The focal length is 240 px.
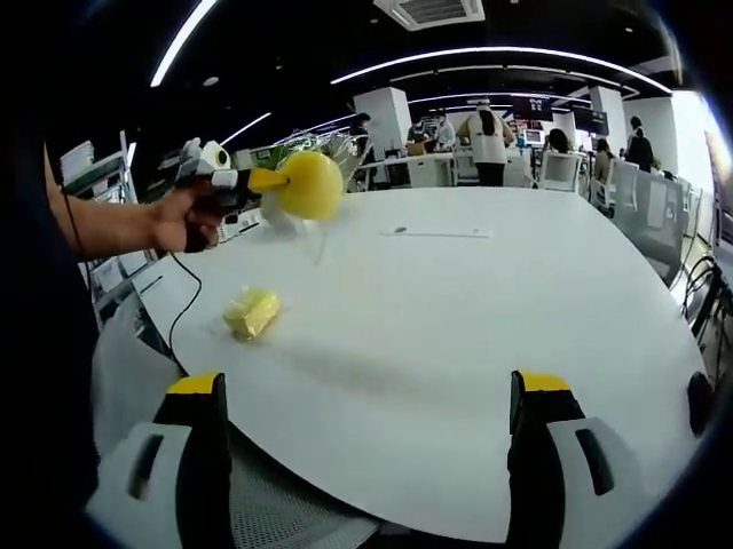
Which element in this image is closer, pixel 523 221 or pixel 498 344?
pixel 498 344

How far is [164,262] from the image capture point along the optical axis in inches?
45.57

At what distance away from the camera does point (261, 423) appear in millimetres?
221

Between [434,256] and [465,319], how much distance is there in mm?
205

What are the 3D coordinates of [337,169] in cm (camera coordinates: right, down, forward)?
(-3.5, -11.5, 25.7)

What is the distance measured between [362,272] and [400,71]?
16.978ft

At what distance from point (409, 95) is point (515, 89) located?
2802 millimetres

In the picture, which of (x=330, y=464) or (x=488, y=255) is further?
(x=488, y=255)

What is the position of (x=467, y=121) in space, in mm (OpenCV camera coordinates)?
(1102, -1649, 2138)

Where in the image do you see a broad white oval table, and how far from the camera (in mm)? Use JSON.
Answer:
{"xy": [481, 332], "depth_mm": 288}

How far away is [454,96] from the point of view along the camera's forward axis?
15.273 feet

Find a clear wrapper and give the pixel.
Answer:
(252, 312)

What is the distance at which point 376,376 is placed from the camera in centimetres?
26.5

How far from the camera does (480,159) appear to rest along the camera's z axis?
2.204 meters

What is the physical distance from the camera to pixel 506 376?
8.54 inches

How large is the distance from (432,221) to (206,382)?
69.2cm

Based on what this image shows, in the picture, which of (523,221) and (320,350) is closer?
(320,350)

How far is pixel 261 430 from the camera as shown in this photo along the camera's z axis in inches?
8.38

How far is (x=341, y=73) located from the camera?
3.281 metres
